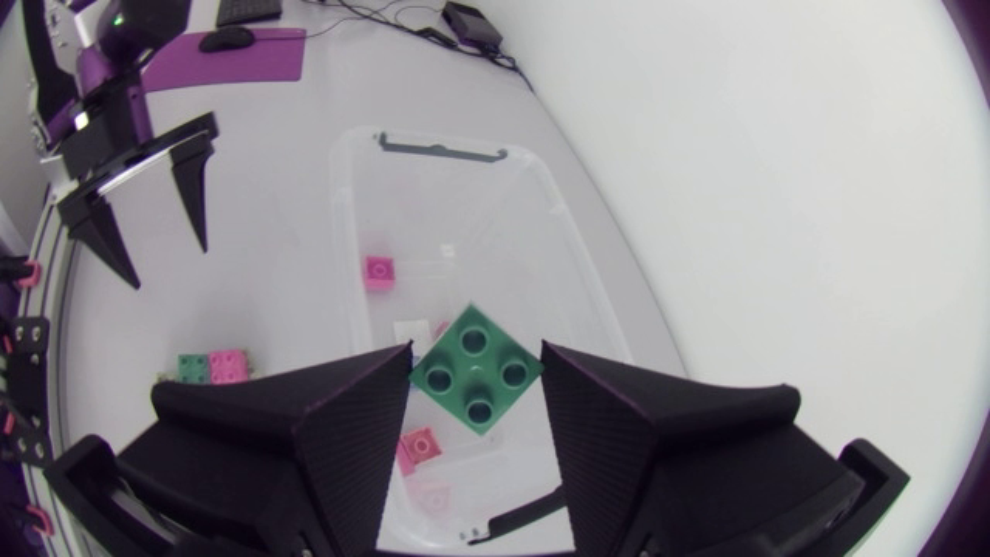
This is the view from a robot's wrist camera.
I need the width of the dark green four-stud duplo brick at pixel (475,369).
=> roughly 35 mm
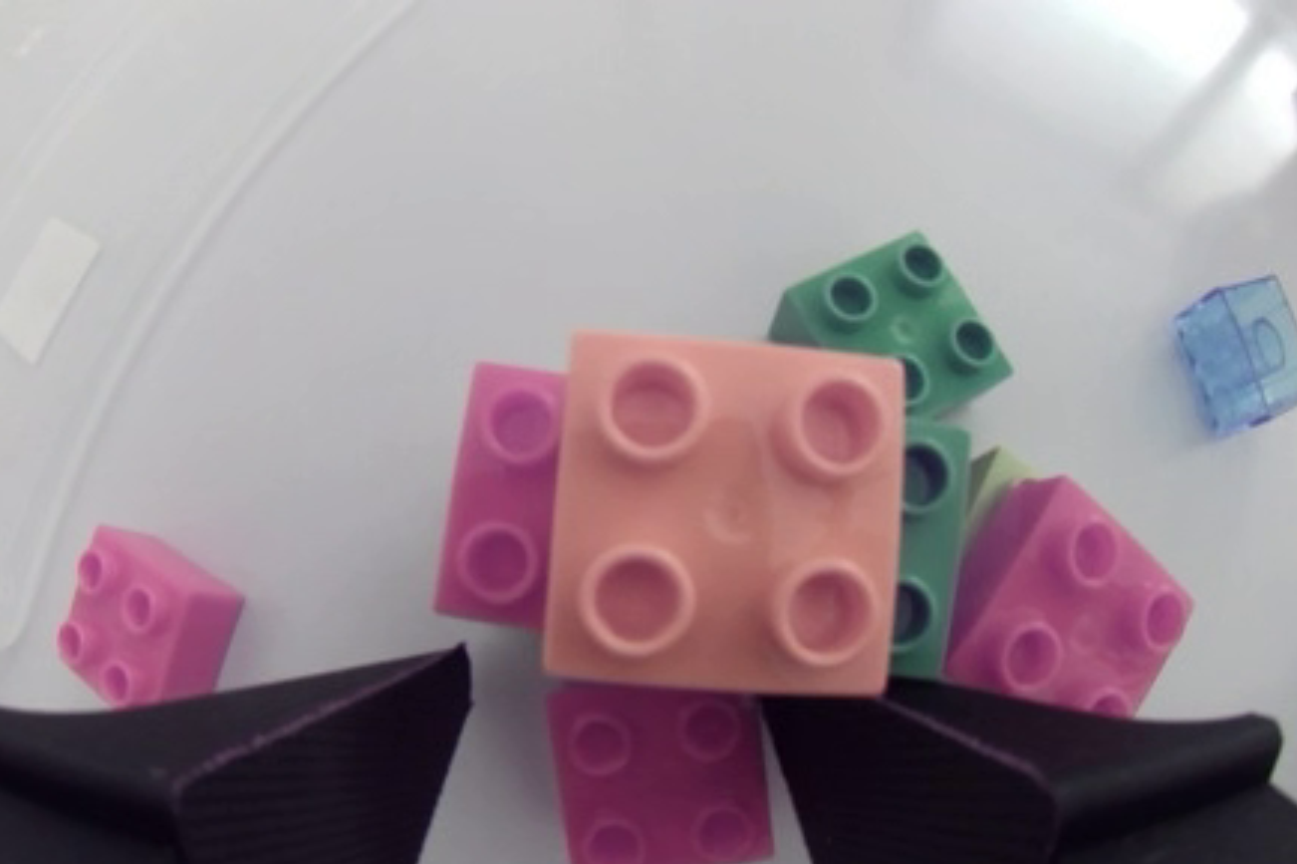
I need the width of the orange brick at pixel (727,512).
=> roughly 31 mm
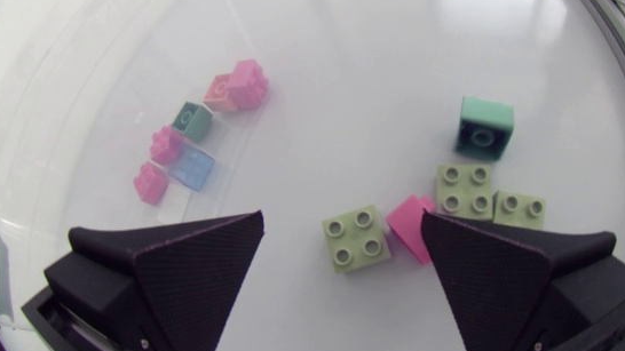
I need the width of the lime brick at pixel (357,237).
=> roughly 31 mm
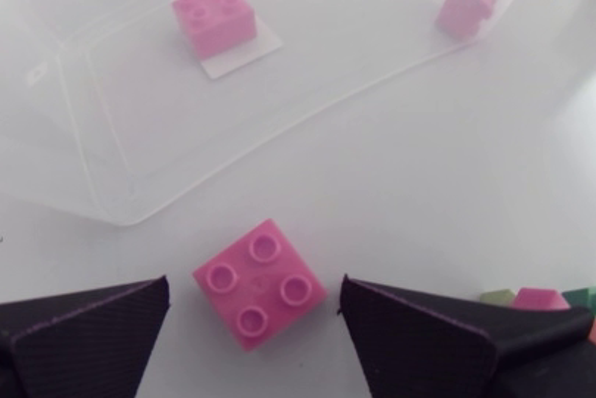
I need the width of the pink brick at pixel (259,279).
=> roughly 30 mm
